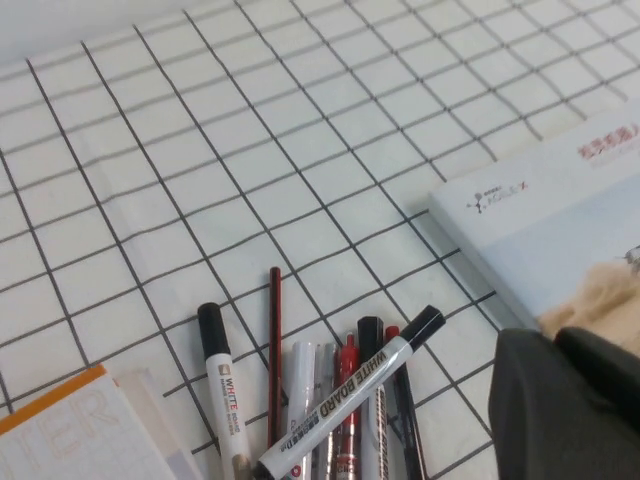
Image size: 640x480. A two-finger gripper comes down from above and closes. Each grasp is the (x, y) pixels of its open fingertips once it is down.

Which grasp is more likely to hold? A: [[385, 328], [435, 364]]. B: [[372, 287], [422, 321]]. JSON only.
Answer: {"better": "A", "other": "finger_hits_object"}

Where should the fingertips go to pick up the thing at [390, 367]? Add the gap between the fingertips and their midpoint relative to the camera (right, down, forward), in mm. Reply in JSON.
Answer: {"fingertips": [[382, 333], [427, 373]], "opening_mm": 37, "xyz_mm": [56, 65, 373]}

